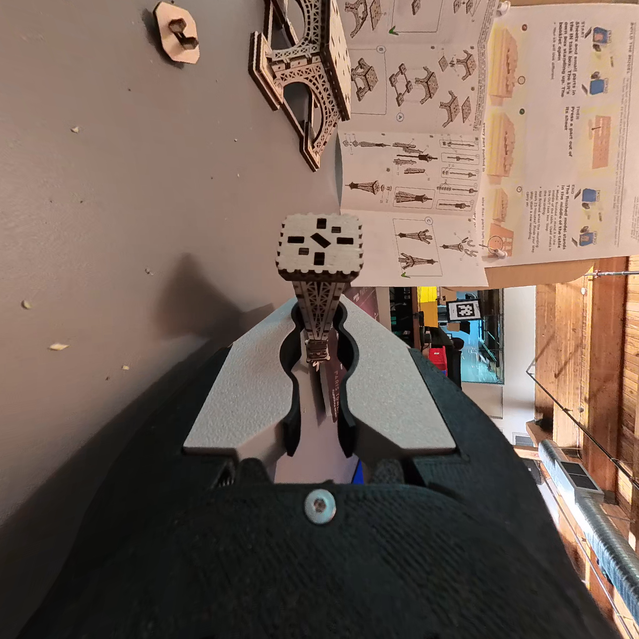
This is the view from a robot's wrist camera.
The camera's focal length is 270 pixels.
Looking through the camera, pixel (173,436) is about 7 centimetres away.
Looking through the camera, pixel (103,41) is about 8 centimetres away.
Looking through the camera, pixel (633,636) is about 354 centimetres away.
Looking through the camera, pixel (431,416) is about 7 centimetres away.
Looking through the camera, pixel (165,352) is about 9 centimetres away.
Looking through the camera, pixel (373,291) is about 34 centimetres away.
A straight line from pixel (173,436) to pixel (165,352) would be 4 centimetres long.
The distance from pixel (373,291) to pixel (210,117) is 26 centimetres.
